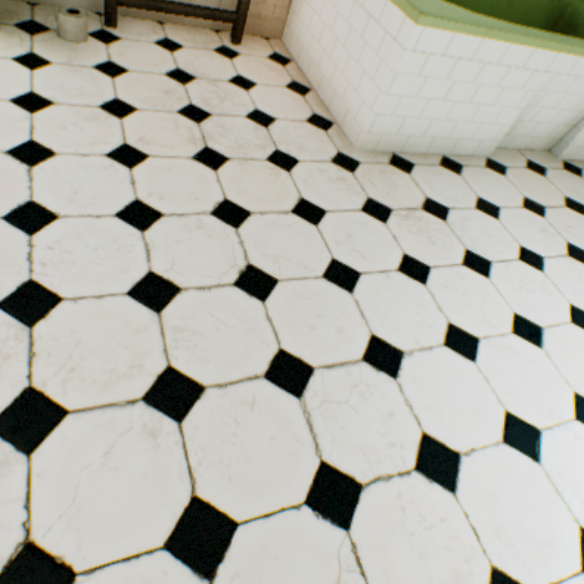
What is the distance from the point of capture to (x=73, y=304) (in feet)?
5.34

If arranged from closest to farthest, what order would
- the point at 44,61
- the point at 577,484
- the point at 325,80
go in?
the point at 577,484 < the point at 44,61 < the point at 325,80

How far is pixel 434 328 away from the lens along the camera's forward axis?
2091 millimetres

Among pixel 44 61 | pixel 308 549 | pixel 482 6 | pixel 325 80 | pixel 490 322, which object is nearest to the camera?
pixel 308 549

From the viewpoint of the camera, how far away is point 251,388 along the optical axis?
1.65 m

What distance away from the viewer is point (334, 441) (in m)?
1.62

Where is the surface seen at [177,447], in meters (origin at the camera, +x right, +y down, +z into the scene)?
(-0.34, 0.45, 1.45)

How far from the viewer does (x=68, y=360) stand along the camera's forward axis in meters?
1.51

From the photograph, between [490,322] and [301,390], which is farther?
[490,322]

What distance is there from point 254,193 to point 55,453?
4.62 ft

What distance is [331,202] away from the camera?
7.98ft

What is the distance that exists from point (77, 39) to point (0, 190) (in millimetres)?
1399

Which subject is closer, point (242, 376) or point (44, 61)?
point (242, 376)

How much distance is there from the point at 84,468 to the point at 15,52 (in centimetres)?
232

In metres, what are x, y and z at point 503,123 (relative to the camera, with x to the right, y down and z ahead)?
(1.42, -1.14, 3.10)

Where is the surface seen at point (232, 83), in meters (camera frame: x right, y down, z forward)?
(-0.39, -1.36, 2.92)

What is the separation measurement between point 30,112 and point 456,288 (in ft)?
7.31

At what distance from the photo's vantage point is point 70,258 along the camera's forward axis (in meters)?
1.74

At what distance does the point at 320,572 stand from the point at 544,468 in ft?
3.13

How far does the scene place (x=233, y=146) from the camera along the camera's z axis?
2.49 metres

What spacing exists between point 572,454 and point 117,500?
163 cm

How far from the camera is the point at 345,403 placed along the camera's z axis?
1727 millimetres

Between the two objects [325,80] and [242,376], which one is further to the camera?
[325,80]
